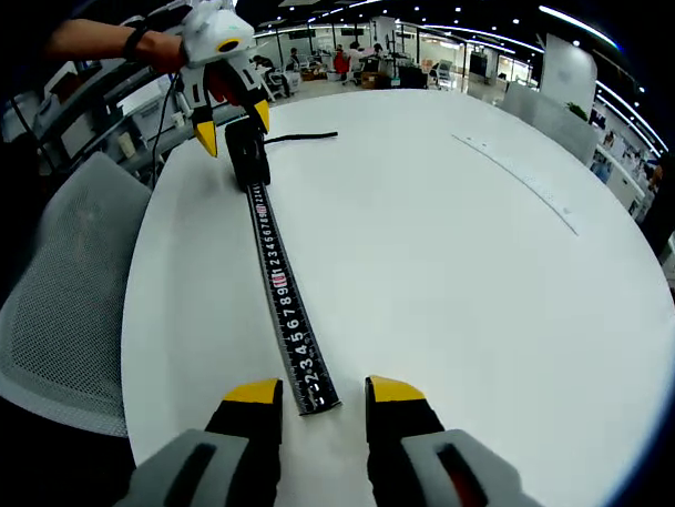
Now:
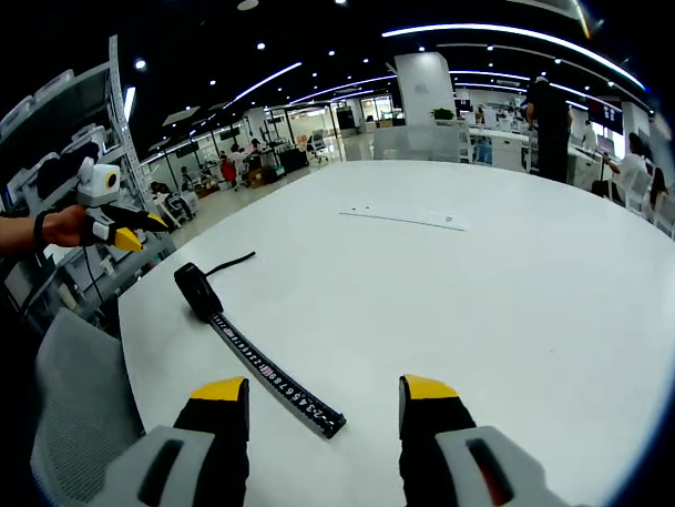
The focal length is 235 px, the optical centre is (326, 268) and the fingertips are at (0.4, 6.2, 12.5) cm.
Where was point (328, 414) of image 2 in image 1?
[323, 386]
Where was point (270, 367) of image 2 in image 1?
[287, 277]
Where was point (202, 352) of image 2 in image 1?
[225, 223]
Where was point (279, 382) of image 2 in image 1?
[287, 304]
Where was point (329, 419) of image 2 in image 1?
[321, 394]
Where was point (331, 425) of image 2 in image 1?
[318, 404]
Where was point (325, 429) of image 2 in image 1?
[308, 405]
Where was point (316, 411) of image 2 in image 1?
[311, 374]
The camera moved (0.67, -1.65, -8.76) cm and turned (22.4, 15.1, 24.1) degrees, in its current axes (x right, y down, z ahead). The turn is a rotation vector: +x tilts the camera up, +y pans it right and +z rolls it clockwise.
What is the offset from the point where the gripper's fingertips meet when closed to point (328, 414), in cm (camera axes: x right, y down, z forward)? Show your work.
Same point in image 1: (323, 386)
Lens distortion: too large to triangulate
Depth by eye ≈ 17.9 cm
Right of the camera ≈ 0.2 cm
Down from the camera ≈ 13.0 cm
From the fingertips = (right, down, depth) - fingertips = (0.2, 13.0, 17.9) - (0.4, 6.2, 12.5) = (-0.2, 6.8, 5.4) cm
Is that point where the fingertips would close? no
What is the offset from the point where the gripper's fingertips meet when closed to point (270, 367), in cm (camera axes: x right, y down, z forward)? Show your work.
Same point in image 1: (287, 277)
Lens distortion: too large to triangulate
Depth by eye ≈ 23.6 cm
Right of the camera ≈ -6.1 cm
Down from the camera ≈ 10.9 cm
From the fingertips = (right, down, depth) - fingertips = (-6.1, 10.9, 23.6) - (0.4, 6.2, 12.5) = (-6.5, 4.7, 11.1) cm
Is that point where the fingertips would close? no
